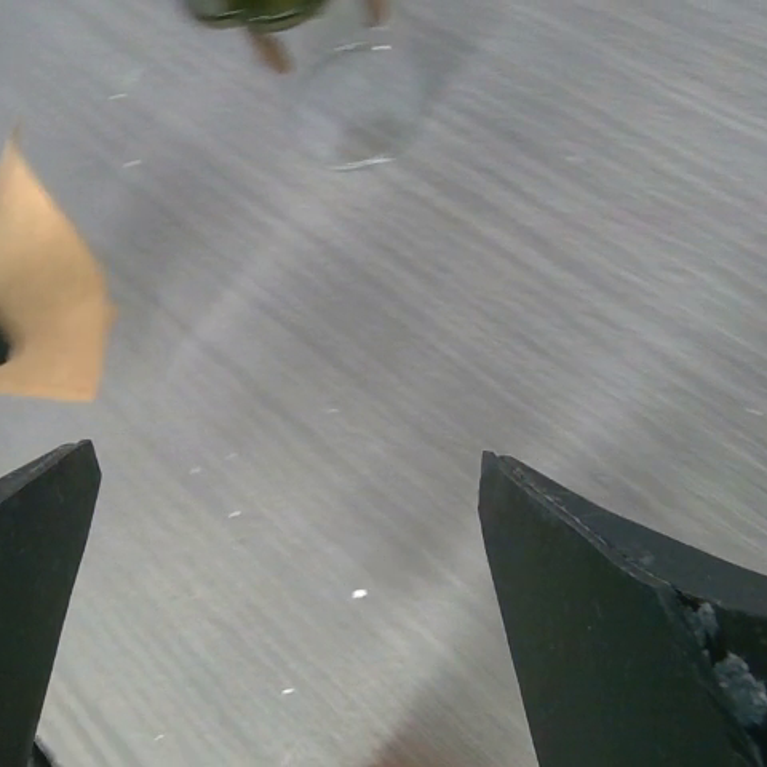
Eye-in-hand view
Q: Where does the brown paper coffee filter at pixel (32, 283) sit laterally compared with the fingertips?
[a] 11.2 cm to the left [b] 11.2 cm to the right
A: a
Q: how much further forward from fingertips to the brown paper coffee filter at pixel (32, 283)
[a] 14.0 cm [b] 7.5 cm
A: a
